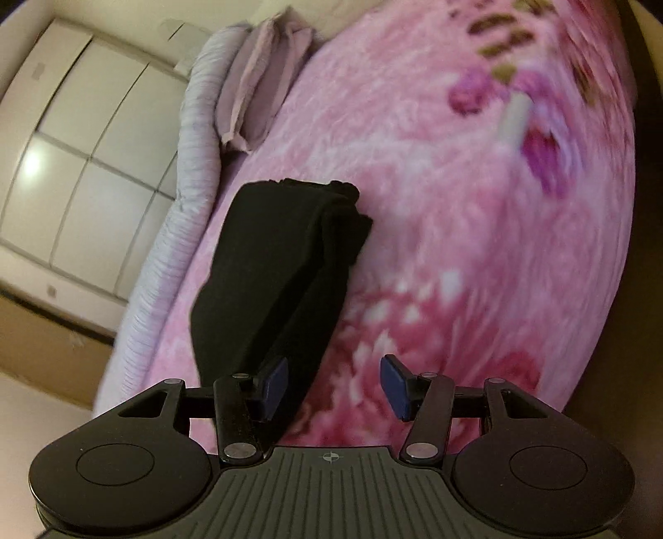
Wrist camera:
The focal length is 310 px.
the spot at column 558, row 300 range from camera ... 22.0 centimeters.
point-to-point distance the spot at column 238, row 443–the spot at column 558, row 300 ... 27.4 centimeters.
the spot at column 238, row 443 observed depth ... 6.1 centimeters.
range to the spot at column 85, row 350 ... 178.3 centimeters.
